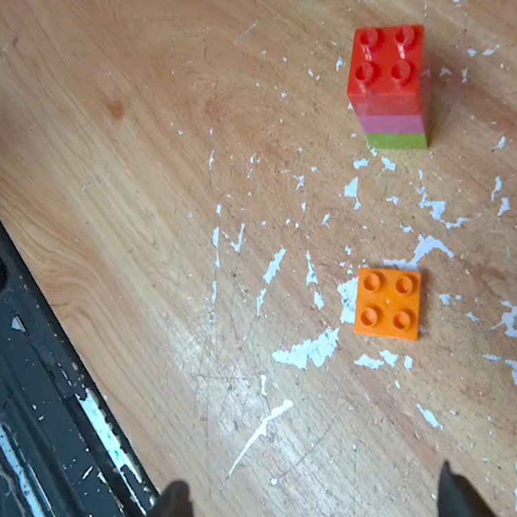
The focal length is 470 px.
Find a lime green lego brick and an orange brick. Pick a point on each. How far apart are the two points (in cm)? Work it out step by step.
Lime green lego brick: pixel (378, 139), depth ≈ 25.0 cm
Orange brick: pixel (387, 290), depth ≈ 23.5 cm
Gap across the image ≈ 7.4 cm
Depth gap = 25.0 - 23.5 = 1.5 cm
Straight-line distance = sqrt(gap across the image^2 + depth gap^2) = sqrt(7.4^2 + 1.5^2) = 7.6 cm
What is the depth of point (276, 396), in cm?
25.1
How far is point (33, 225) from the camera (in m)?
0.33
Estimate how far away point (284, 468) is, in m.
0.24
